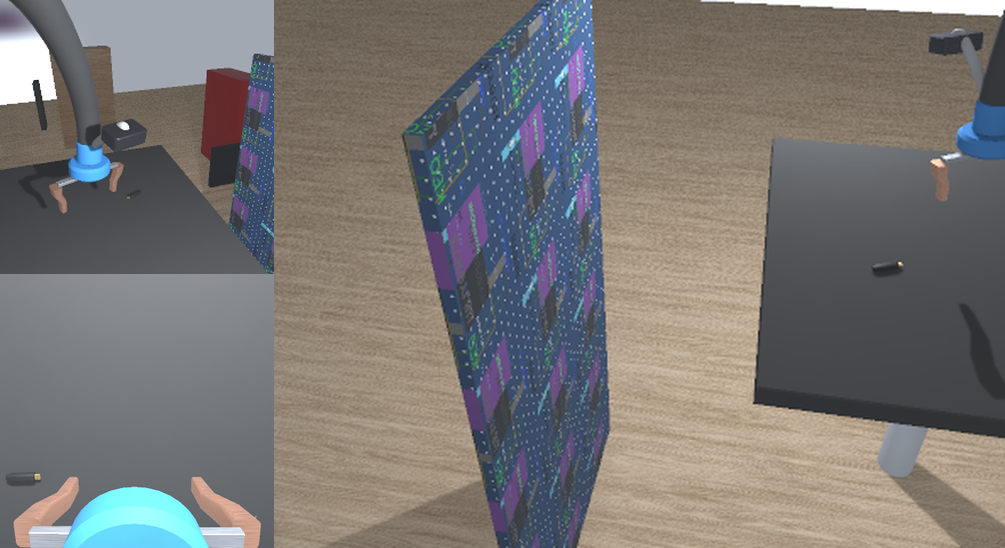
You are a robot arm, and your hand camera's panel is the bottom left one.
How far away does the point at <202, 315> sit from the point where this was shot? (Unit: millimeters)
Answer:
234mm
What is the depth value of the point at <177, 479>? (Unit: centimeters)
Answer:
28.0cm
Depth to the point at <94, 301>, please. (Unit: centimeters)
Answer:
21.7cm
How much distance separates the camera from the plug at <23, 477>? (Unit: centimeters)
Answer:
24.6cm
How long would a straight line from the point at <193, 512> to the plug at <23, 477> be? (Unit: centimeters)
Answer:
25.0cm
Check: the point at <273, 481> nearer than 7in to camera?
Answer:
nope
